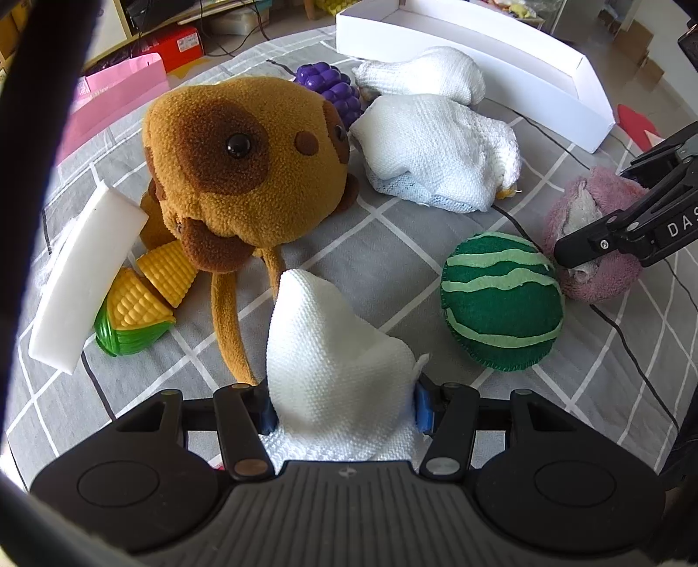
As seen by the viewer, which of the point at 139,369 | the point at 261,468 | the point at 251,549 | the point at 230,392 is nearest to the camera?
the point at 251,549

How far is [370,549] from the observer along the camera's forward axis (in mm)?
40

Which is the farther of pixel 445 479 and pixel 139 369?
pixel 139 369

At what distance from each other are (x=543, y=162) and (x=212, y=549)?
0.334m

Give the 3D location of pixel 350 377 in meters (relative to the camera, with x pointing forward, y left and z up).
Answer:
(0.100, -0.001, -0.025)

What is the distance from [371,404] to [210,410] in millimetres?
52

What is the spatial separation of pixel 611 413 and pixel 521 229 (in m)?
0.151

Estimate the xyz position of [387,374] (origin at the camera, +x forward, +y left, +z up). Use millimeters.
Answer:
(107, -13, -26)

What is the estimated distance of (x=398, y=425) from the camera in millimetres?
107

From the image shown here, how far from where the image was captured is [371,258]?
0.201 m

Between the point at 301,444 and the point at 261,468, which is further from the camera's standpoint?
the point at 301,444

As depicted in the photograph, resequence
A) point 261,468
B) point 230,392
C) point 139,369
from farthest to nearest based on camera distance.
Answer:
point 139,369, point 230,392, point 261,468

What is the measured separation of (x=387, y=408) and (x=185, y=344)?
126mm

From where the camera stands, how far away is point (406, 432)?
0.357 ft

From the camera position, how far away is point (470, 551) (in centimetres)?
3.8

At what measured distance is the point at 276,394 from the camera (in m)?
0.101

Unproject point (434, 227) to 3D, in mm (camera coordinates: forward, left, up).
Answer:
(210, -59, 47)

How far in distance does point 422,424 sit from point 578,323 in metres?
0.158

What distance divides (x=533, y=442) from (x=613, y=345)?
192 mm

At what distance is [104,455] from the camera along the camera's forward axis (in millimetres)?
53

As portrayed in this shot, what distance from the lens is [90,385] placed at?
158 millimetres

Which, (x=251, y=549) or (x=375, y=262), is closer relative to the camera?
(x=251, y=549)

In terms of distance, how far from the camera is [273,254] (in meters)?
0.184
